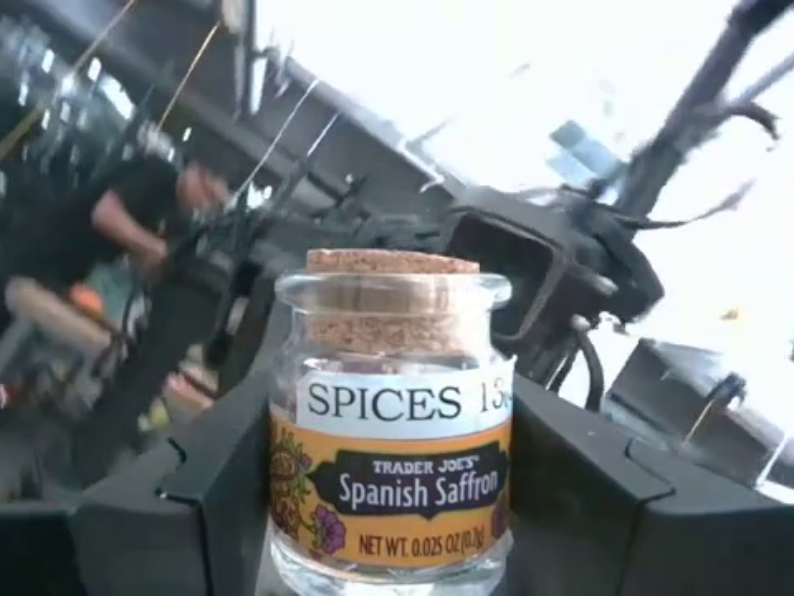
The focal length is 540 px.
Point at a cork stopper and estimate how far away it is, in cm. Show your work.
Location: (397, 303)
Edge pixels: (311, 302), (492, 302)
Size in pixels = 492 - 311 = 181 px
Real size ≈ 2.6 cm
Distance from the camera = focal length * real size / size in pixels = 540 * 2.6 / 181 = 7.8 cm
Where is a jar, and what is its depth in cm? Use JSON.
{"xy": [391, 371], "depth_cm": 7.1}
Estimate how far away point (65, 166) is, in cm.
439.0
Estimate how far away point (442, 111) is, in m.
3.858
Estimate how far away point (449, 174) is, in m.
4.641
